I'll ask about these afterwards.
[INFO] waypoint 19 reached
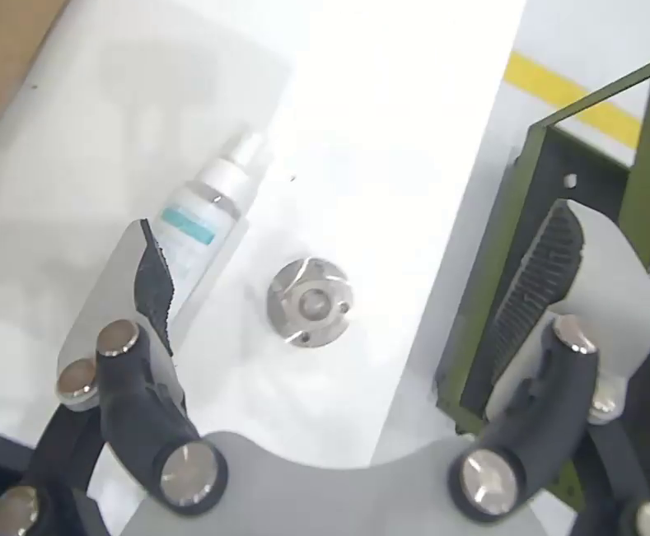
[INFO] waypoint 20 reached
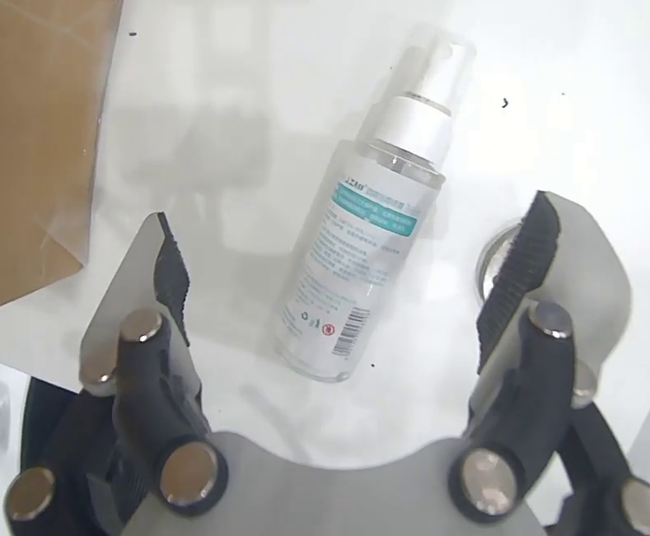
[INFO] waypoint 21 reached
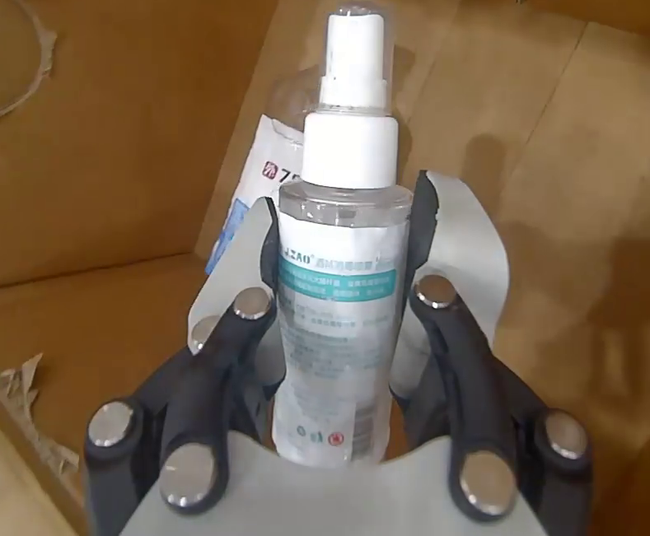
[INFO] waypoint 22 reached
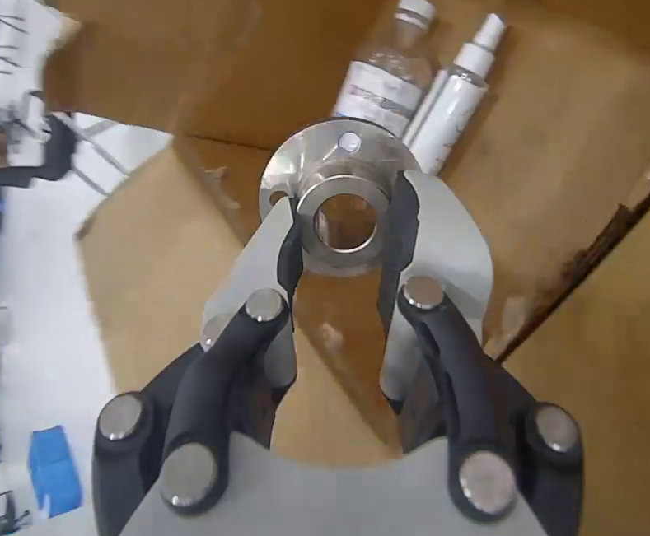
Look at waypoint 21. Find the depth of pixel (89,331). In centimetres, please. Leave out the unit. 19.9
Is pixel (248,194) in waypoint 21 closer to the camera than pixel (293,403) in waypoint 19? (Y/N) Y
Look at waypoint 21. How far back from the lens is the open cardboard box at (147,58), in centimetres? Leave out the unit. 19.2
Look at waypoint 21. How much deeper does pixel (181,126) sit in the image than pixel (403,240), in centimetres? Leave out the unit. 13.1
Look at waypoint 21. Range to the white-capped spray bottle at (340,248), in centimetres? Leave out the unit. 9.6
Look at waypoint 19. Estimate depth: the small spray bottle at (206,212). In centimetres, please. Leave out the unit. 22.4
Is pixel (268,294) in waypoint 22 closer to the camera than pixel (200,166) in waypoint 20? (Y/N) Y
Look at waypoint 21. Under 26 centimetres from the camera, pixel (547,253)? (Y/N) Y
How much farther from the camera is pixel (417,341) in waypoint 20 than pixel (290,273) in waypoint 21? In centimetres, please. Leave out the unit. 9.5
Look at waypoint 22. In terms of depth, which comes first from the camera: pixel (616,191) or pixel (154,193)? pixel (616,191)
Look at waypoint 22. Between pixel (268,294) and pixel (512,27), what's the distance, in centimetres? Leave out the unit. 30.1
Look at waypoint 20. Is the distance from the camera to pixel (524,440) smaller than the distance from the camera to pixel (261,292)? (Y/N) Y
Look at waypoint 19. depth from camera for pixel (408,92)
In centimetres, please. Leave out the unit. 27.5
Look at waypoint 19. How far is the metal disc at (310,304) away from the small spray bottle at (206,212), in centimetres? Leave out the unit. 8.6
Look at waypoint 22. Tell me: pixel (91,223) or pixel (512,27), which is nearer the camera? pixel (512,27)
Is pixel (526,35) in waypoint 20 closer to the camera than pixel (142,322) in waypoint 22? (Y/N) Y
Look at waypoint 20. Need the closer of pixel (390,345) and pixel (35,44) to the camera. pixel (35,44)
